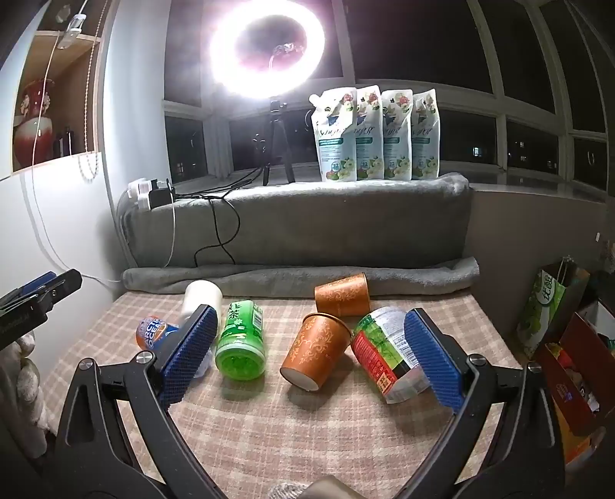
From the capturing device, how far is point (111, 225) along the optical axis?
498mm

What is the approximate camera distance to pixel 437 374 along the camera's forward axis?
0.232 feet

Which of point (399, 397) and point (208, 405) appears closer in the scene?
point (399, 397)

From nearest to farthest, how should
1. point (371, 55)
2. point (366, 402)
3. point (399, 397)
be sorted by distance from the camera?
point (399, 397), point (366, 402), point (371, 55)

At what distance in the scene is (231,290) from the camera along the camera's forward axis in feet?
1.492

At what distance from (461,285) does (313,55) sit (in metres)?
0.558

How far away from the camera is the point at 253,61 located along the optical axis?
421mm

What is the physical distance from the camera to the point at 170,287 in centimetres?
47.3

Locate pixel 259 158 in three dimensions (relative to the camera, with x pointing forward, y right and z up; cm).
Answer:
(119.6, -26.2, 44.9)

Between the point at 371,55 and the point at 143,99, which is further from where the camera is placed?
the point at 371,55

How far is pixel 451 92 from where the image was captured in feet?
2.922

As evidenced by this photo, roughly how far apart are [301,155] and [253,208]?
835 mm

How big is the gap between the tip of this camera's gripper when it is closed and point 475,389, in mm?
96

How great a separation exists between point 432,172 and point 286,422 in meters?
0.550

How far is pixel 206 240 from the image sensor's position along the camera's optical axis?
1.561 ft

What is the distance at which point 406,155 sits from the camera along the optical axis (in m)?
0.475

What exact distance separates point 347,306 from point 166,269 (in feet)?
1.370

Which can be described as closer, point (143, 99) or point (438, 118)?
point (438, 118)

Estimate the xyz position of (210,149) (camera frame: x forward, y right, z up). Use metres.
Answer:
(1.096, -0.510, 0.486)

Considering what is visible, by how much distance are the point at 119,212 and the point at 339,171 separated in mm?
610

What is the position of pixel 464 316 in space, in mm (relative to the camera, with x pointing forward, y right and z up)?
(319, 259, -123)

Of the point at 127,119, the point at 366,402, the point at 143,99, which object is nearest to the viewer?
the point at 366,402

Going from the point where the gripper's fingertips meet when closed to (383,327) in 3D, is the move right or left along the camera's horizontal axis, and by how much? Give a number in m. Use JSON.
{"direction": "right", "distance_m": 0.080}

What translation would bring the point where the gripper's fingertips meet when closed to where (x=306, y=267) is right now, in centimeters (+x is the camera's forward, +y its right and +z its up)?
(32.2, -0.5, -1.1)

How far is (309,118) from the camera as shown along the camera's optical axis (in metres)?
1.081

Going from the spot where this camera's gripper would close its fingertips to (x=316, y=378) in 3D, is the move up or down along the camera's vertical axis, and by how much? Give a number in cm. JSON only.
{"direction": "down", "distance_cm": 11.2}

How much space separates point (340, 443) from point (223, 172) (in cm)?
124.1
